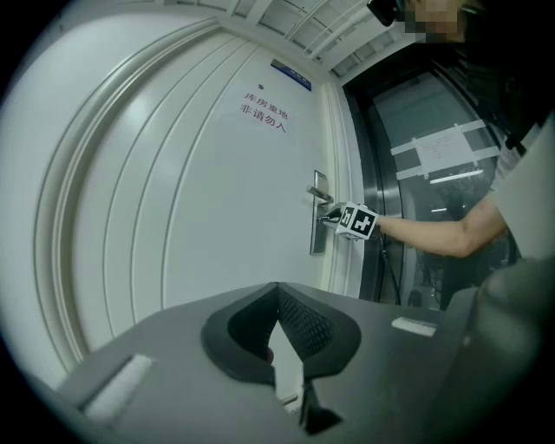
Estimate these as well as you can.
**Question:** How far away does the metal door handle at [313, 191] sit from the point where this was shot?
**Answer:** 412 mm

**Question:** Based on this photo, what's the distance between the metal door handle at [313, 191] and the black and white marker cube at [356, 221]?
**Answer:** 181 mm

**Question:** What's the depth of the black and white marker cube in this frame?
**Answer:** 274 mm

